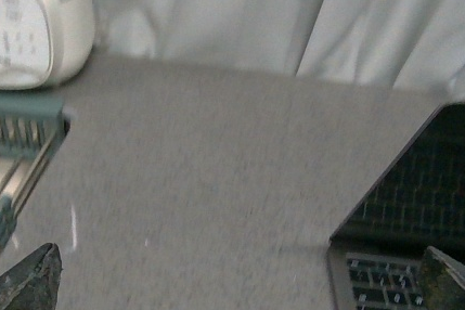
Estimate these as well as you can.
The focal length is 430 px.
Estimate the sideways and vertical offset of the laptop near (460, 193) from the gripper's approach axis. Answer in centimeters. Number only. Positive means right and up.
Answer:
[18.0, -9.7]
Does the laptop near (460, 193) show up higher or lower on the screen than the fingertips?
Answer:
higher
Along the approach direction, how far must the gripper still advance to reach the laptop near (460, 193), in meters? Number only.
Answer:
0.183
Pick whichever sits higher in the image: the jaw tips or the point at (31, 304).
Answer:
the jaw tips
